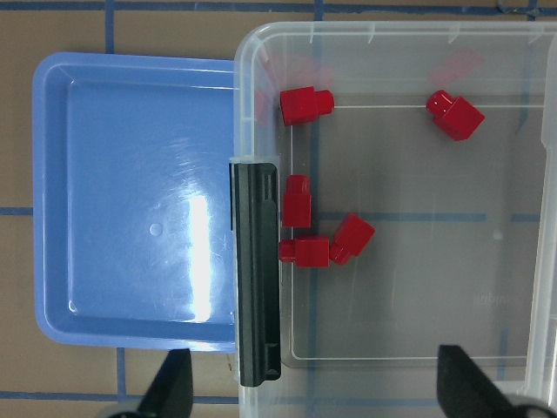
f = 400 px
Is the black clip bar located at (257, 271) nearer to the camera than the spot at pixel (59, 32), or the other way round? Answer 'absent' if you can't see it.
The black clip bar located at (257, 271), by the look of it.
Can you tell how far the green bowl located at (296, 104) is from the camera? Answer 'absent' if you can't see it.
absent
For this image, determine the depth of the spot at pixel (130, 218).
I'd say 47.9 centimetres.
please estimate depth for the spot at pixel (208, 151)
Approximately 47.0 centimetres.
